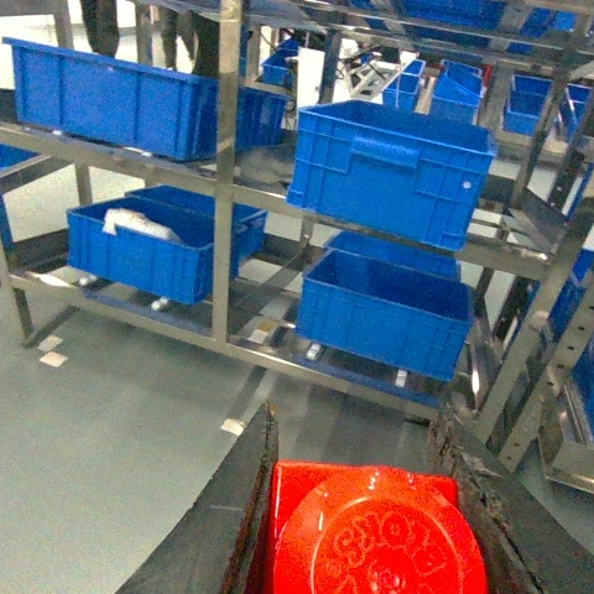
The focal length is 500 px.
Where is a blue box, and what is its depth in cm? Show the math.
Location: (389, 170)
Endpoints: (298, 141), (479, 193)
Size in the image = sqrt((479 - 298)^2 + (193 - 141)^2) = 188 px
Actual size: about 30.9 cm
Depth = focal length * actual size / size in the image = 500 * 30.9 / 188 = 82.2 cm
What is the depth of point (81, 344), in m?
1.562
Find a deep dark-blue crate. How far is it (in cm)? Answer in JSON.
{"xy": [173, 271], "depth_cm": 132.4}
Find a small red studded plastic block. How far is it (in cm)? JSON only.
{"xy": [353, 529], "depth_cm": 7.0}
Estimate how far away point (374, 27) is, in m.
1.202
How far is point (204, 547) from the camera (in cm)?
6.3
